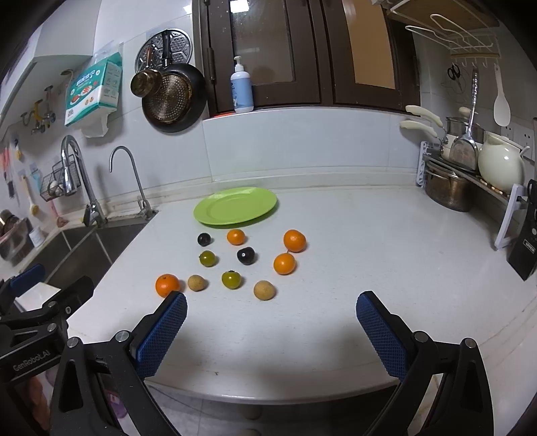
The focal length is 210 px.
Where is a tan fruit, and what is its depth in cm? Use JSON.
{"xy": [263, 289], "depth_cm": 27.3}
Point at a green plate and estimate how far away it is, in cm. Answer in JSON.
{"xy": [237, 205], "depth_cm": 55.6}
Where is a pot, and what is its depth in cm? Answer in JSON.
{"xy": [446, 188], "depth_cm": 43.2}
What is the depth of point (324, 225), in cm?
44.0
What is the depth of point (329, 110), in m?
0.52
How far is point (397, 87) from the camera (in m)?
0.50
